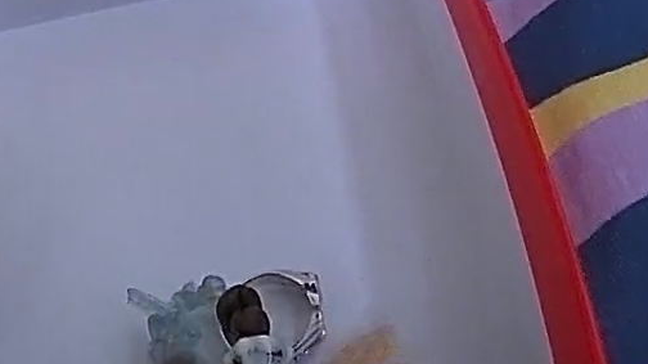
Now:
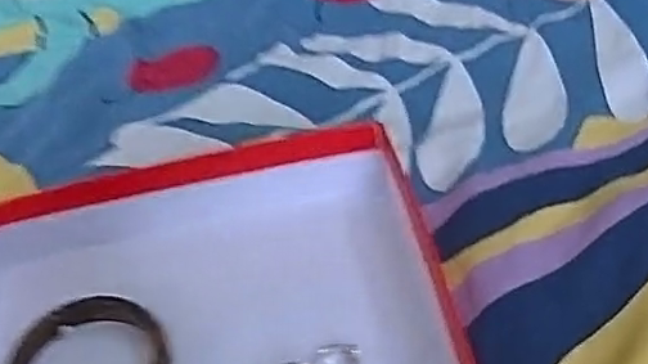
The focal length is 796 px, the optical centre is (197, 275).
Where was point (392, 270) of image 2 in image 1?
[404, 117]
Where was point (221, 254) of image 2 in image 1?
[85, 71]
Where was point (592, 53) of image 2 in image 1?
out of view
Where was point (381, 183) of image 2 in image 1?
out of view
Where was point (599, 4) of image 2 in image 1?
out of view
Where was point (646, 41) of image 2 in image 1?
out of view
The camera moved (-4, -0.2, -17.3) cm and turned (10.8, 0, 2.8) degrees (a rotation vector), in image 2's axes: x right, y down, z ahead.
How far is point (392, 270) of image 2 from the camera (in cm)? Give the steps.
Match in image 1: (404, 117)
Lens distortion: too large to triangulate
Depth ~ 33.2 cm
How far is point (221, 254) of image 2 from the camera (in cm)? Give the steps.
Match in image 1: (85, 71)
Lens distortion: small
Without the rotation = (85, 71) rotated by (-10.8, 0, -2.8) degrees = (82, 231)
Shift in x = 82 - 221 = -139 px
Pixels from centre = 82 - 197 = -115 px
Depth = (focal length * move right - pixels from centre * move ahead) / shift = (796 * (-4) - (-115) * (-17.3)) / (-139) = (-3184 - 1989.5) / (-139) = -5173.5 / (-139) = 37.2 cm
